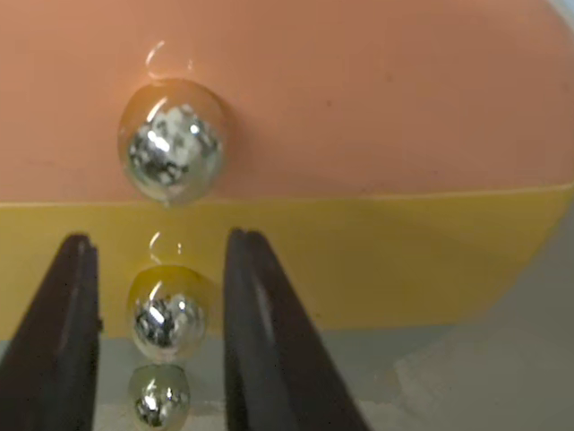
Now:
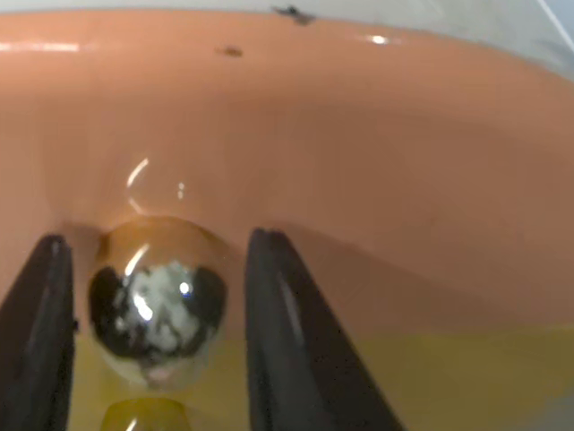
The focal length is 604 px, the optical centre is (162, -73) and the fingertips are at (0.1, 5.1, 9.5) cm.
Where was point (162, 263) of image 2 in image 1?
[176, 106]
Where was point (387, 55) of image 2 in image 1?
out of view
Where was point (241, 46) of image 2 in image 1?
out of view
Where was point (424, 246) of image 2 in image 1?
[384, 109]
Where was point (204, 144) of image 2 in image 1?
[206, 8]
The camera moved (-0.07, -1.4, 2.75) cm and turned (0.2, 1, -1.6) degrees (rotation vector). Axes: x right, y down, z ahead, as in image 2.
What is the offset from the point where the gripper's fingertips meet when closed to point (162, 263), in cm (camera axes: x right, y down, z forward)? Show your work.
Match in image 1: (176, 106)
Lens distortion: small
With the camera's turn undone = (176, 106) rotated by (-0.2, -1, 1.6) degrees = (160, 108)
Parallax in y = 108 - 263 = -155 px
Pixels from centre = 108 - (-73) = 181 px
Depth = (focal length * move down - pixels from centre * move ahead) / parallax = (604 * (-1.4) - 181 * 2.75) / (-155) = (-845.6 - 497.75) / (-155) = -1343.35 / (-155) = 8.7 cm
Right of the camera ≈ 0.0 cm
Down from the camera ≈ 4.5 cm
From the fingertips = (right, down, depth) - fingertips = (0.0, 4.5, 8.7) - (0.1, 5.1, 9.5) = (-0.1, -0.6, -0.8) cm
Between the fingers? yes
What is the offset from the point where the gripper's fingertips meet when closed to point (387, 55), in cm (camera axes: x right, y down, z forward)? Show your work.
Match in image 1: out of view, so can't triangulate
Estimated depth ≈ 9.3 cm
Right of the camera ≈ 3.5 cm
Down from the camera ≈ 1.8 cm
From the fingertips = (right, down, depth) - fingertips = (3.5, 1.8, 9.3) - (0.1, 5.1, 9.5) = (3.4, -3.3, -0.2) cm
Between the fingers? no
